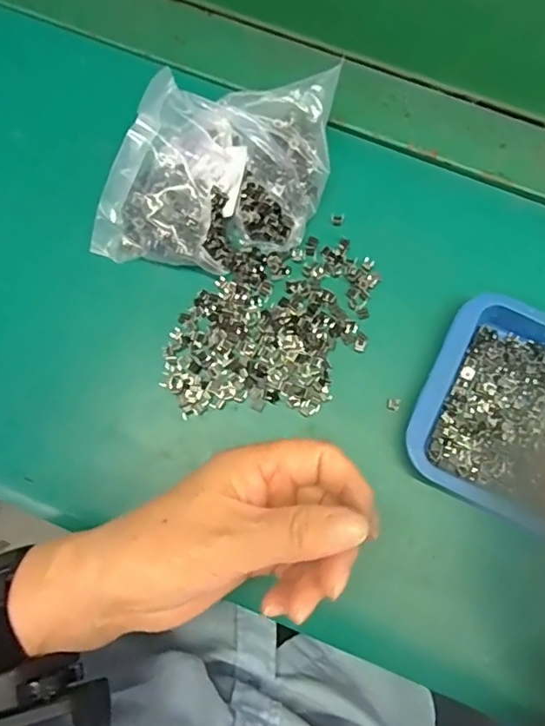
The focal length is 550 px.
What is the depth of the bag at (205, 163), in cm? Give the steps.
Endpoints: (108, 173), (330, 171)
Actual span ≈ 13.1 cm
Span in pixels = √((330 − 108)² + (173 − 171)²) = 222 px
Depth = focal length × actual span / span in pixels = 550 × 13.1 / 222 = 32.5 cm
